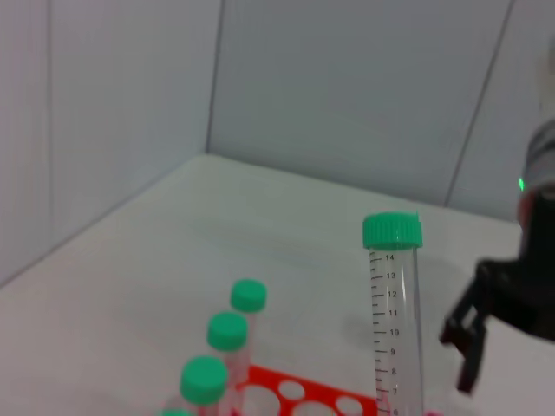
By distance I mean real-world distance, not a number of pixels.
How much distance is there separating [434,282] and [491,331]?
0.08 meters

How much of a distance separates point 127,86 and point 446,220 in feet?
1.52

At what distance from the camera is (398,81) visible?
750 millimetres

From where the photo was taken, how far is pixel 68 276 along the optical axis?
1.578 ft

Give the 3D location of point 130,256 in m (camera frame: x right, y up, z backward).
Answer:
(-0.141, -0.046, -0.528)

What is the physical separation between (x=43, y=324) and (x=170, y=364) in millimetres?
107

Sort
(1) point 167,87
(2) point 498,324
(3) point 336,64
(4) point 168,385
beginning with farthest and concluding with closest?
1. (3) point 336,64
2. (1) point 167,87
3. (2) point 498,324
4. (4) point 168,385

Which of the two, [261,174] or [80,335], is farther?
[261,174]

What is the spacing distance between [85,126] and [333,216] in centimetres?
33.0

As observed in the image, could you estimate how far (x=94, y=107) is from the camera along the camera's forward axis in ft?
1.70

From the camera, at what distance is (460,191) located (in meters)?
0.80

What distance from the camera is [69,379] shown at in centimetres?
37.4

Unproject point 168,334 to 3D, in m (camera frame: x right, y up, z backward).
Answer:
(-0.084, -0.101, -0.433)

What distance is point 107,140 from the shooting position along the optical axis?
1.829 feet

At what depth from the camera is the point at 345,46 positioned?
0.74 m

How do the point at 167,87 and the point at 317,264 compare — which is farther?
the point at 167,87

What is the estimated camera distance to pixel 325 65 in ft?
2.49

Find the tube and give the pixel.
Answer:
(395, 321)
